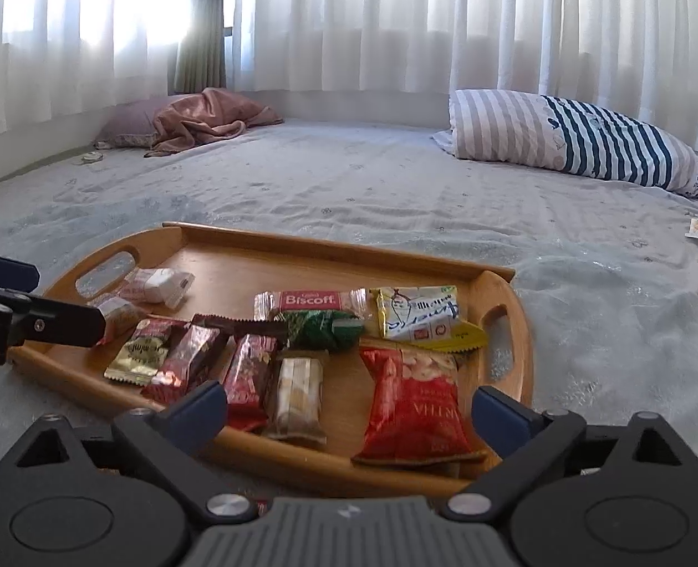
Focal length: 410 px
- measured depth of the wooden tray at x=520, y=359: 226 millimeters
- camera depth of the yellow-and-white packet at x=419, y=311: 293 millimeters
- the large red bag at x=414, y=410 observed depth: 186 millimeters
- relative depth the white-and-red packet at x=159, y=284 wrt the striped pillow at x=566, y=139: -679 millimeters
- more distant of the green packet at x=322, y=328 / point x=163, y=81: Point x=163, y=81
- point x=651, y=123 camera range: 1194 millimeters
